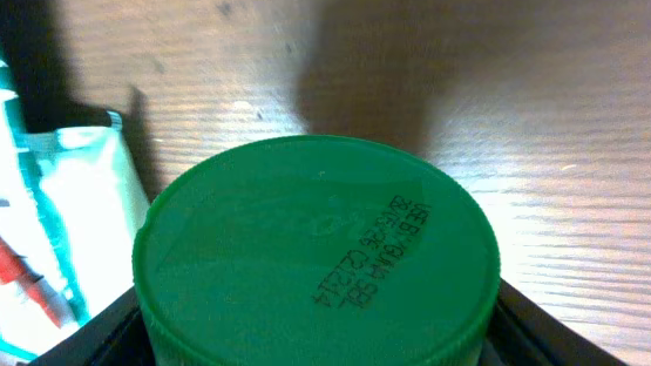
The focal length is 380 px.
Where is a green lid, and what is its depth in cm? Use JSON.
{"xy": [316, 259], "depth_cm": 6.7}
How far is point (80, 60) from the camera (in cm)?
16.2
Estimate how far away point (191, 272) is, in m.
0.07
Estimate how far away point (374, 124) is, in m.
0.14
